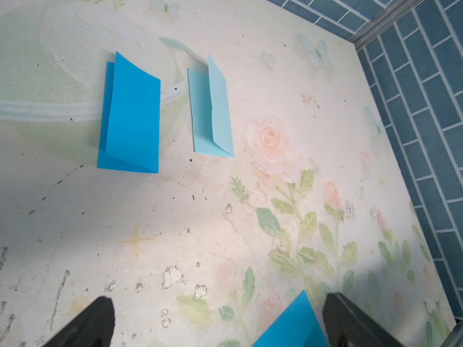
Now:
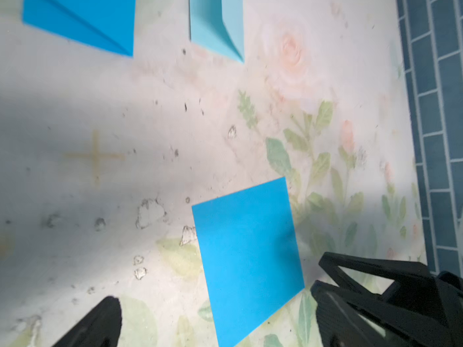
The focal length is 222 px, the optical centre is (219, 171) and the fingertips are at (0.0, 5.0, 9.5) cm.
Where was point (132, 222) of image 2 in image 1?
[160, 284]
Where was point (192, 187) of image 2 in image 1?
[201, 254]
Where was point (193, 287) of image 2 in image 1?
[205, 333]
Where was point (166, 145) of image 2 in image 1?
[181, 226]
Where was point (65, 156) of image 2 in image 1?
[118, 243]
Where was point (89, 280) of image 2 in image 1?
[132, 329]
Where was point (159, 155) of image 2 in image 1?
[176, 234]
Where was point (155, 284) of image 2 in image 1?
[176, 331]
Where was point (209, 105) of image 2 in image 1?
[210, 192]
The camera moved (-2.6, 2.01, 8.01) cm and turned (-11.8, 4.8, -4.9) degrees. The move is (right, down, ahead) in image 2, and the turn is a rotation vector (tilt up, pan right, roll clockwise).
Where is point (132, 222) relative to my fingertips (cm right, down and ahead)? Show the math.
In image 1: (160, 284)
Lens distortion: small
Without the rotation = (160, 284) rotated by (11.8, -4.8, 4.9) degrees = (138, 228)
Parallax in x = 138 - 132 = 6 px, too small to triangulate
Depth by eye ~ 15.2 cm
Right of the camera ~ -5.9 cm
Down from the camera ~ 3.2 cm
From the fingertips = (right, down, depth) - fingertips = (-5.9, 3.2, 15.2) - (0.0, 5.0, 9.5) = (-5.9, -1.8, 5.7) cm
Between the fingers? no
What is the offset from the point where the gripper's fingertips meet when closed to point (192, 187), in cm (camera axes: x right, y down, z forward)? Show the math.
In image 1: (201, 254)
Lens distortion: small, but non-square pixels can throw off triangulation
Depth by eye ~ 18.0 cm
Right of the camera = (x - centre x) * depth / focal length = (192 - 219) * 18.0 / 222 = -2.2 cm
Down from the camera = (y - centre y) * depth / focal length = (187 - 171) * 18.0 / 222 = 1.3 cm
From the fingertips = (right, down, depth) - fingertips = (-2.2, 1.3, 18.0) - (0.0, 5.0, 9.5) = (-2.2, -3.7, 8.5) cm
Between the fingers? no
